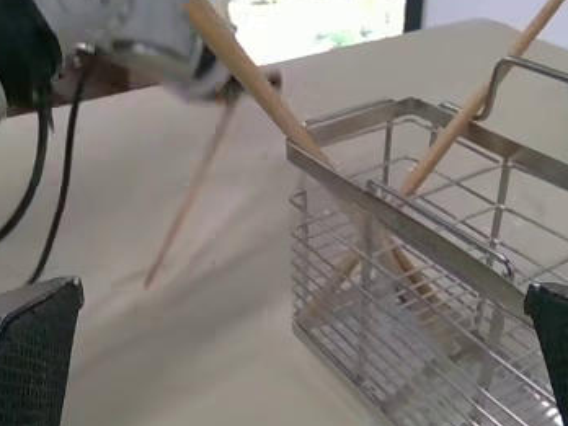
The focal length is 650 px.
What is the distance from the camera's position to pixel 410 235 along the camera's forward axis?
0.239m

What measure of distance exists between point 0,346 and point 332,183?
23.4 cm

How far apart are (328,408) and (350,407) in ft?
0.038

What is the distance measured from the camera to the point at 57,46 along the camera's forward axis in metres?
0.332

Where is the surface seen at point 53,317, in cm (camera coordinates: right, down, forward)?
(-3.2, 1.4, 8.5)

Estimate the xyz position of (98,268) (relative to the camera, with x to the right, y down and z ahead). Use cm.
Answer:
(-13.6, 4.1, 46.0)

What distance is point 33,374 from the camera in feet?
0.248

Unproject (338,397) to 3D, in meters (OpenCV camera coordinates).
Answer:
(0.030, 0.102, 0.354)

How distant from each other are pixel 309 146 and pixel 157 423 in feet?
0.554

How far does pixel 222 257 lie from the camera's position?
0.471 metres

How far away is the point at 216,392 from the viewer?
0.358m

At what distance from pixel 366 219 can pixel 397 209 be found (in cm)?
1.9

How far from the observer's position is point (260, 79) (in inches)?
12.60

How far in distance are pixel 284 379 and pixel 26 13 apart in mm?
241

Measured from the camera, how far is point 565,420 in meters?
0.095

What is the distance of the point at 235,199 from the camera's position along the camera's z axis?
21.10 inches

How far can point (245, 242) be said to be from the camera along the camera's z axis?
1.598 ft
